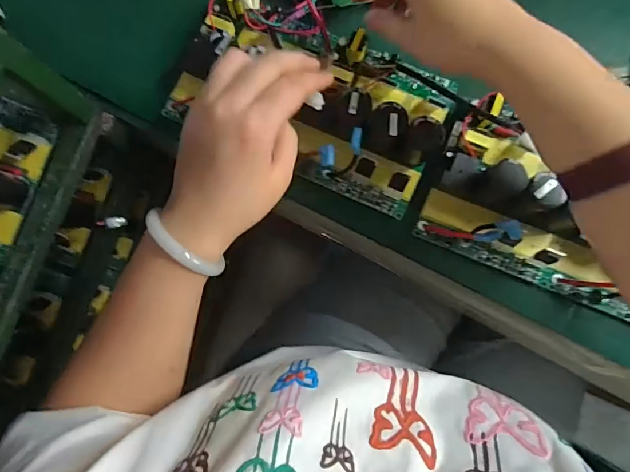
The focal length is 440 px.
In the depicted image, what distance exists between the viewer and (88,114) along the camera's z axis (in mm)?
372

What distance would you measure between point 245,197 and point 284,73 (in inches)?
3.32

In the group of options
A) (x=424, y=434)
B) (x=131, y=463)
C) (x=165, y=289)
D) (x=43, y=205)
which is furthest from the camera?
(x=43, y=205)

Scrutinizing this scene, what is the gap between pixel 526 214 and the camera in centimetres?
36.9

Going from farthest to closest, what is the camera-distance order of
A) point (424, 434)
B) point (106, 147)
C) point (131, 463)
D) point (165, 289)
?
1. point (106, 147)
2. point (165, 289)
3. point (424, 434)
4. point (131, 463)

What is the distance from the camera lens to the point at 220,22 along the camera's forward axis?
387 mm

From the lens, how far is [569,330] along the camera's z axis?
0.398m

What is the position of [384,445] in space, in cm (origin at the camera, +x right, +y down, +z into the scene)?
(3.9, 11.7, 25.6)

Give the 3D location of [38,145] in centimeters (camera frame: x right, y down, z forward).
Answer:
(-24.5, -8.1, 37.4)

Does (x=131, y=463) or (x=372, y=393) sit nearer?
(x=131, y=463)

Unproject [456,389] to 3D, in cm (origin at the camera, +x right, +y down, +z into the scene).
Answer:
(9.3, 10.0, 30.1)

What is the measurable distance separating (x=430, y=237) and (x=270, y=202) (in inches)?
6.58

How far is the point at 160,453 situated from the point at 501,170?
315 millimetres

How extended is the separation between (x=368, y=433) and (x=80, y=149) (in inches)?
12.77

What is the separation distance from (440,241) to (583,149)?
0.496 ft

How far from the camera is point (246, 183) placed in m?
0.275

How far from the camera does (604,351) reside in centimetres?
38.3

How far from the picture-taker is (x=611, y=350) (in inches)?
14.89

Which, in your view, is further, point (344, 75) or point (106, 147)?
point (106, 147)

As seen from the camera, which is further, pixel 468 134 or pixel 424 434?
pixel 468 134

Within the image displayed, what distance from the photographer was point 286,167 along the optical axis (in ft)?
0.975

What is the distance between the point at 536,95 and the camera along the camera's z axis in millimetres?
262

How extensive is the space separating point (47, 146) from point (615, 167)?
1.407ft
